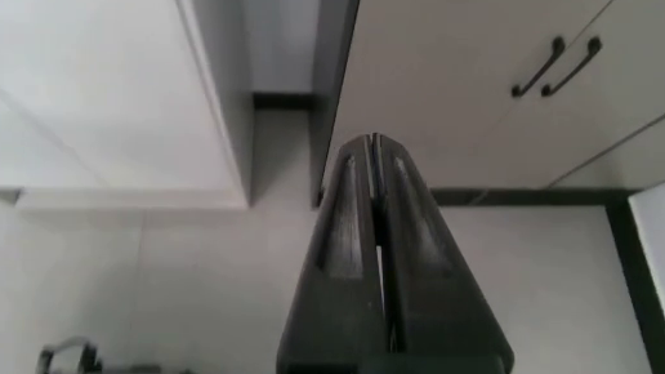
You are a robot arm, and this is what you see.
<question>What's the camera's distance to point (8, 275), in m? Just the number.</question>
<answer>1.021</answer>
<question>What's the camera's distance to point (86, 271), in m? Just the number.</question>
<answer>1.054</answer>
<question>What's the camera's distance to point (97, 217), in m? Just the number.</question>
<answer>1.073</answer>
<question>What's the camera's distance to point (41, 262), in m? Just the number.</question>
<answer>1.039</answer>
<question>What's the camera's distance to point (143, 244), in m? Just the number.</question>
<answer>1.089</answer>
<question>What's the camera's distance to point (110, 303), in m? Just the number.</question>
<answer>1.051</answer>
